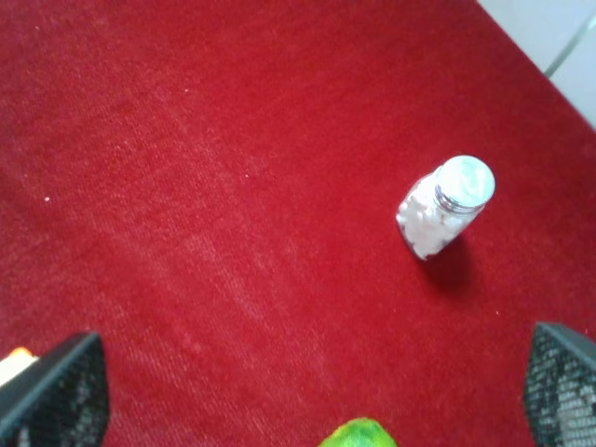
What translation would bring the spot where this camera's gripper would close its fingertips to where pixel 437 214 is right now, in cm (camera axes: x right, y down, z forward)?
(7.7, -3.6, 20.8)

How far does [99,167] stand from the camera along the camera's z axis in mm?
386

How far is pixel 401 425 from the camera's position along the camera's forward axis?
346 millimetres

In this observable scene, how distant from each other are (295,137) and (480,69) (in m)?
0.157

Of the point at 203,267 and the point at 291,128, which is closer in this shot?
the point at 203,267

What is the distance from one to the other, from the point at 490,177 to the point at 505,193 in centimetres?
10.2

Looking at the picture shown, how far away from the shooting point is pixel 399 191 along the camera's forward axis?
1.307 feet

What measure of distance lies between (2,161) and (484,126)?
0.339 m

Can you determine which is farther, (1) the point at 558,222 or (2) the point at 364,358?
(1) the point at 558,222

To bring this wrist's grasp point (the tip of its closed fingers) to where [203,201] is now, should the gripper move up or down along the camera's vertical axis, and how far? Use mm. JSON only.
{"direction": "up", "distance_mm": 46}

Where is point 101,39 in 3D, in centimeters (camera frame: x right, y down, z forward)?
(-14.6, -13.6, 41.9)

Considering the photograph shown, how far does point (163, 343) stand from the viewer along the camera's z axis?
1.152ft

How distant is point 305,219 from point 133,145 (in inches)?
5.09

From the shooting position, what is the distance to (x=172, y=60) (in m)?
0.418

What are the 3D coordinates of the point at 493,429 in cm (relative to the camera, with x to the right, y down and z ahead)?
(11.8, 12.5, 35.0)

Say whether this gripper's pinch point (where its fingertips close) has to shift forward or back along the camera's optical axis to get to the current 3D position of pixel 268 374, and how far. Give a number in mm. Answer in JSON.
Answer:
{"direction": "forward", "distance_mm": 229}

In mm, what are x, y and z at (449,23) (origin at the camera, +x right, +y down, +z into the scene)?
(118, -160, 453)

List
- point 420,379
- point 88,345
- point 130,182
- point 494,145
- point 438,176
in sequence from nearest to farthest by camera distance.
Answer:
point 88,345, point 438,176, point 420,379, point 130,182, point 494,145

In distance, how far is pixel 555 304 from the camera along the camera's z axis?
381mm

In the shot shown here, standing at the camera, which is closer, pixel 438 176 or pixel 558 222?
pixel 438 176

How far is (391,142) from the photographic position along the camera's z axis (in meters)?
0.411

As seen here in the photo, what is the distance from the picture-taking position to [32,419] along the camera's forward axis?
0.288ft

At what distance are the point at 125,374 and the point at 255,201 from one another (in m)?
0.137

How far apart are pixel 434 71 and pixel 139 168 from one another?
0.231m

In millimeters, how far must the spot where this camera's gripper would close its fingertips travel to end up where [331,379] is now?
241

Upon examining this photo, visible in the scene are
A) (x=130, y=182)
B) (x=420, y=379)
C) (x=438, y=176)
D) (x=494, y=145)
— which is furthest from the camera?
(x=494, y=145)

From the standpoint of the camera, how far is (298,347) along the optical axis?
356 millimetres
